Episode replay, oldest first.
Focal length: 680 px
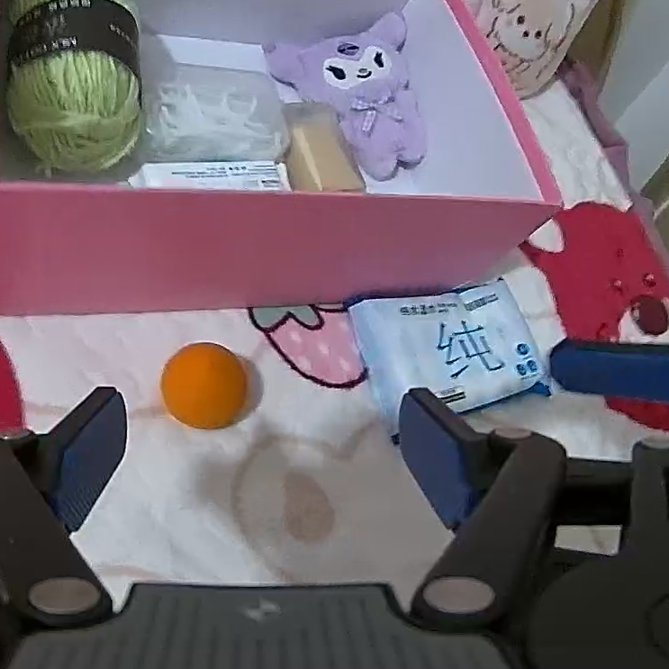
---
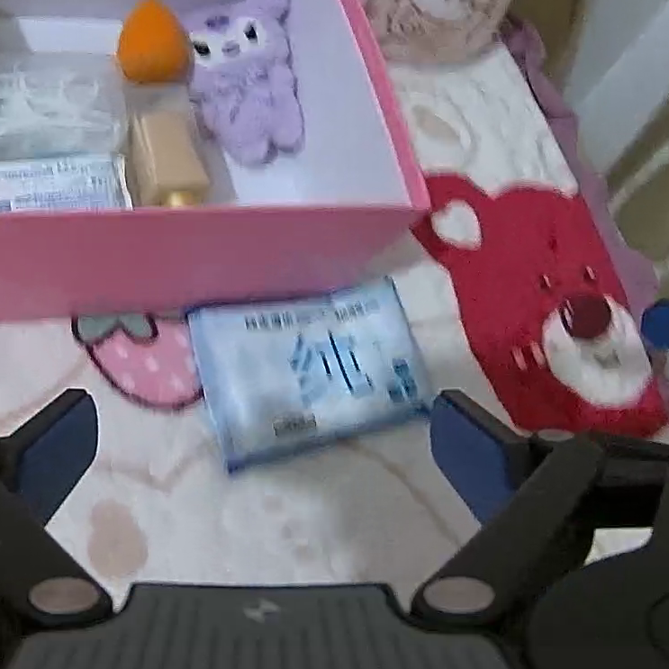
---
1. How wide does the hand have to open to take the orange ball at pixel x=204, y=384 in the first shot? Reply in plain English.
Close to 39 millimeters.
